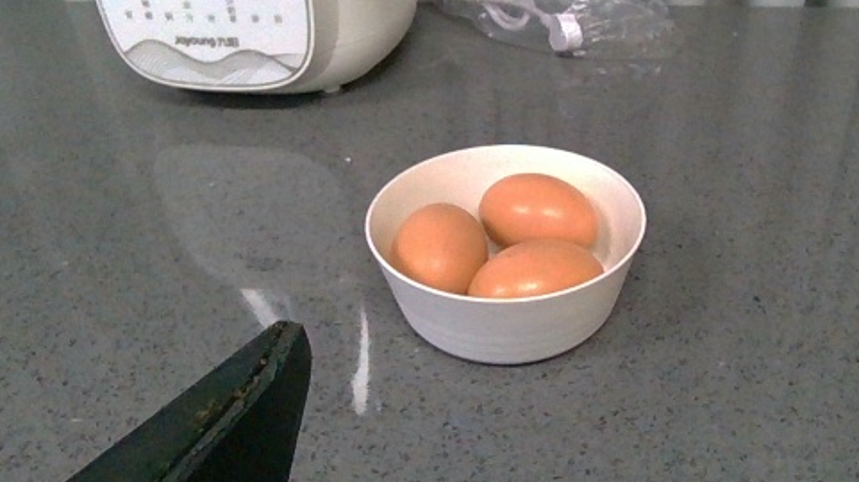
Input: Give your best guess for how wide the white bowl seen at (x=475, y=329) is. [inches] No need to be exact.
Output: 4 inches
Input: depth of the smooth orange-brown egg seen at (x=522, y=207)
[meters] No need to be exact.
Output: 0.33 meters
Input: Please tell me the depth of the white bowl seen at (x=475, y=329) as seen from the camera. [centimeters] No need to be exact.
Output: 27 centimeters
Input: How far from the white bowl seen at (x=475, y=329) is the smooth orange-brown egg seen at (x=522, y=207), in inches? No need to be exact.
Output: 3 inches
